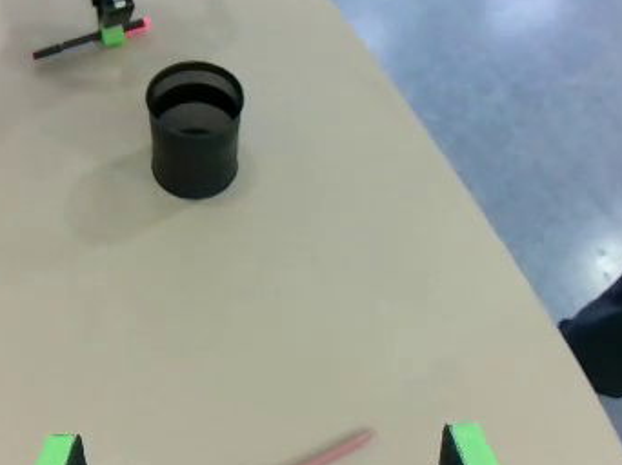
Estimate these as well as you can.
What distance is the spot at pixel 42,95 from the camera at? Approx. 63.6 centimeters
What distance is the spot at pixel 568,168 from the camera at? Approx. 194.0 centimeters
What distance is the spot at pixel 410,258 from the camera at? Approx. 60.6 centimeters
What distance is the spot at pixel 99,157 from the camera at? Approx. 60.9 centimeters
